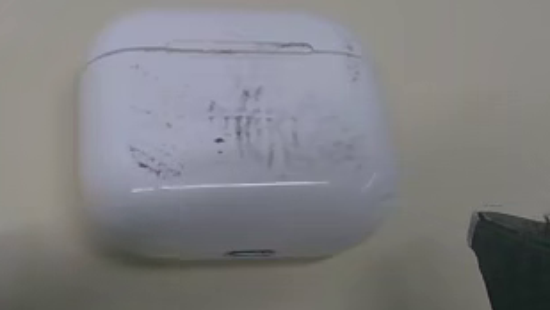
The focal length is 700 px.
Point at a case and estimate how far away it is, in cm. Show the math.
Location: (235, 136)
Endpoints: (77, 136), (388, 136)
Size in the image = 388 − 77 = 311 px
Physical size ≈ 4.6 cm
Distance = focal length × physical size / size in the image = 700 × 4.6 / 311 = 10.4 cm
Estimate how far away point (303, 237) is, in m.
0.102
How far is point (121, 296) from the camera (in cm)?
10.8
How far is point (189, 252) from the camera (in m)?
0.103
